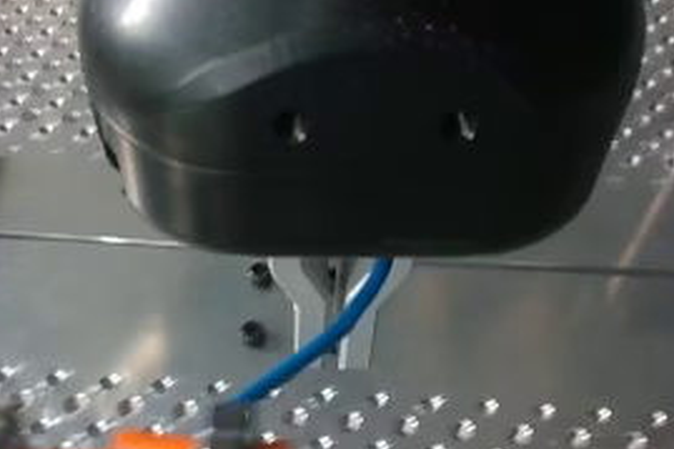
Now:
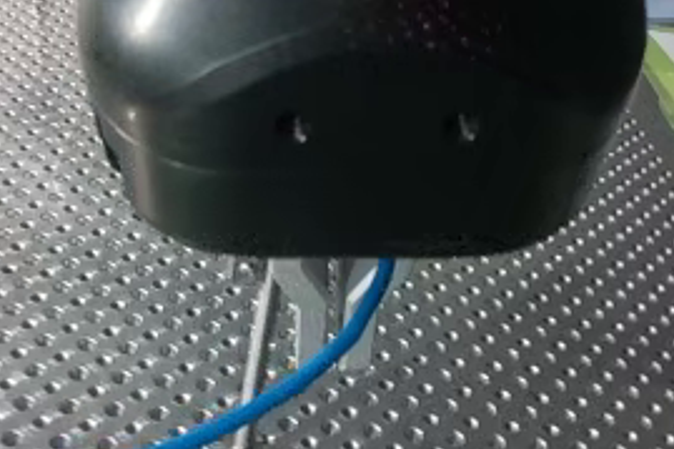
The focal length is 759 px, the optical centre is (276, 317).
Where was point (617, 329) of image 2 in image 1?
out of view
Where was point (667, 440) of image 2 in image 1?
out of view
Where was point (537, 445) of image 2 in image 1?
out of view
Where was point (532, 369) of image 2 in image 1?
out of view
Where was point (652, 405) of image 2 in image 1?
out of view
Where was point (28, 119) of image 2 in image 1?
out of view
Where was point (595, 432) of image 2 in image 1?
out of view
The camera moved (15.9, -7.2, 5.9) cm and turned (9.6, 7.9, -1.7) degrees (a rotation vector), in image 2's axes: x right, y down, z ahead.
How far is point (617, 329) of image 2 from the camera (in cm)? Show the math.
Same point in image 1: out of view, so can't triangulate
Depth by eye: about 43.7 cm
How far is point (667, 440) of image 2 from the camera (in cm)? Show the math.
Same point in image 1: out of view, so can't triangulate
Depth by eye: about 37.9 cm
